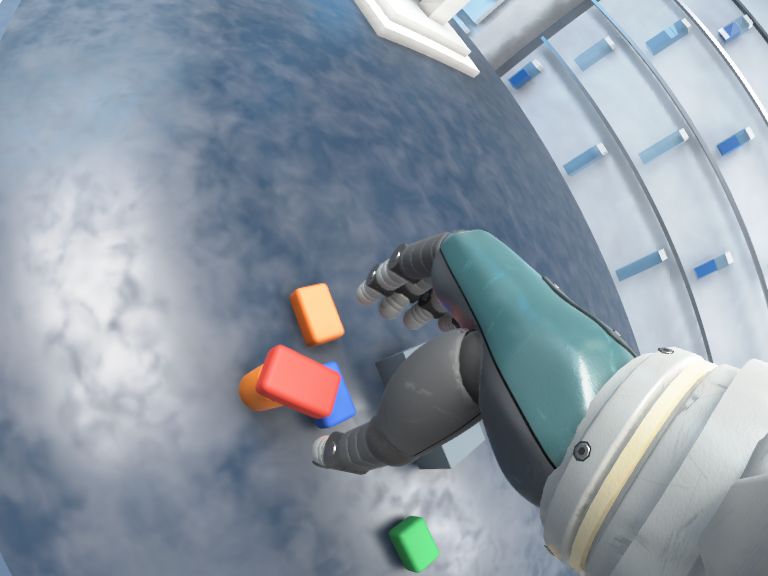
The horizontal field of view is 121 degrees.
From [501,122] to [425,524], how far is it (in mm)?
972

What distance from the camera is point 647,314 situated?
1.841 m

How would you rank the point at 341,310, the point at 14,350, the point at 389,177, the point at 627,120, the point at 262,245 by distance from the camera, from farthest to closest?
the point at 627,120 > the point at 389,177 > the point at 341,310 > the point at 262,245 > the point at 14,350

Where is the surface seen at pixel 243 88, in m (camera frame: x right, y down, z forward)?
(-0.176, -0.250, 0.387)

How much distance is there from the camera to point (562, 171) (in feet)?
6.877

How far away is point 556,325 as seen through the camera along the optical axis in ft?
0.262

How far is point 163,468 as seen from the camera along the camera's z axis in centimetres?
20.6

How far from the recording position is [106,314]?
0.220 m

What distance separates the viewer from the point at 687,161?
1.493 meters

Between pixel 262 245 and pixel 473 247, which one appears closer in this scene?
pixel 473 247

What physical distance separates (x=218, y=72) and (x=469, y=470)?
0.571 metres

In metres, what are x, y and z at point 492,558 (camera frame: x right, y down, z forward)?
(0.131, 0.327, 0.343)

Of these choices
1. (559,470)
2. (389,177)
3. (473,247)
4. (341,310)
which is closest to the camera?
(559,470)

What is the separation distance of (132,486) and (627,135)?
2.494m

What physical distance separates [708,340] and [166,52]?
2.596 meters

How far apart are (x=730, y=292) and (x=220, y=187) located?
2420 millimetres

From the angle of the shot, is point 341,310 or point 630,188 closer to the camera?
point 341,310

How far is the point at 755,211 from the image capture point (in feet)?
4.053

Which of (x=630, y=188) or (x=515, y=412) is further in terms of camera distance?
(x=630, y=188)

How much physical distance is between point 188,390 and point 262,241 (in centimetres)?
15.4

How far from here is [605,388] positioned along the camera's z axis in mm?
64

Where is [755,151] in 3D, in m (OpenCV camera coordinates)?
(2.057, -0.756, 1.156)

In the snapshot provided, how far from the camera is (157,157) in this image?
0.945 feet
